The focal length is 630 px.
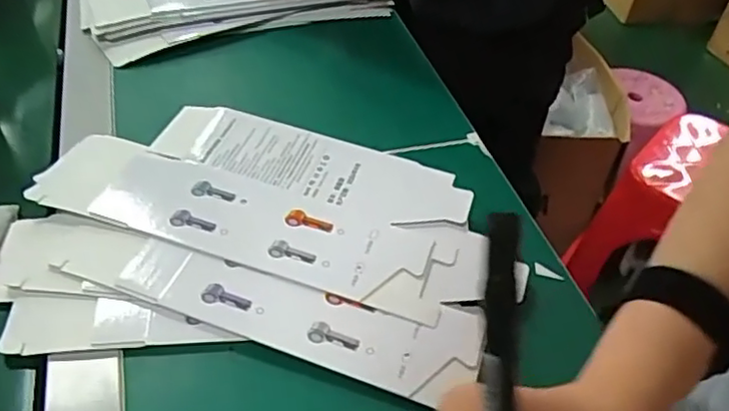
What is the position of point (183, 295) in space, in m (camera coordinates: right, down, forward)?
(-0.112, 0.056, 0.395)

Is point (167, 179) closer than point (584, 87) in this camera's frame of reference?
Yes

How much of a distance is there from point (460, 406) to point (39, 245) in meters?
0.30

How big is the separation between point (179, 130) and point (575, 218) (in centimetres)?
101.8

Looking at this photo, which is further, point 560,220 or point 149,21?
point 560,220

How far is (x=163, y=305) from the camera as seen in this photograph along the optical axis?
392mm

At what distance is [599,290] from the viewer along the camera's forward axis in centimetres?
112.0

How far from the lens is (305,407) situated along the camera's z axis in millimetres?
372

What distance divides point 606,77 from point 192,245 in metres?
1.24

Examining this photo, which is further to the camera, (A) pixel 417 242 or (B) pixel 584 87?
(B) pixel 584 87

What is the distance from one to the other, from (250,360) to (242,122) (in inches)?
7.92

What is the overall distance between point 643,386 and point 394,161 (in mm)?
265

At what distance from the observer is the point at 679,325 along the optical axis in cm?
29.1

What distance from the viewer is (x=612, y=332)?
303 millimetres

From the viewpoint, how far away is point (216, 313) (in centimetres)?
38.8

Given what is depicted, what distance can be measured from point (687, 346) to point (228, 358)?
24.9cm

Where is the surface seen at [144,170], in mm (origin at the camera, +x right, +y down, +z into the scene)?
(-159, -25, 461)

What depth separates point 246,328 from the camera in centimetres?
38.5

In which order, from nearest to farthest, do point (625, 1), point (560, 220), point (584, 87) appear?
point (560, 220) < point (584, 87) < point (625, 1)

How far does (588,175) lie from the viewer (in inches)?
50.29

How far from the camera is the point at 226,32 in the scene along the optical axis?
0.63 meters

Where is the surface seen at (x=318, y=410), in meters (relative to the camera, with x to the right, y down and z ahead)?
(-0.027, 0.120, 0.370)

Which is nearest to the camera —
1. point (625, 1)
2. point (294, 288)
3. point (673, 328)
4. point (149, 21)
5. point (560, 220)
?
point (673, 328)
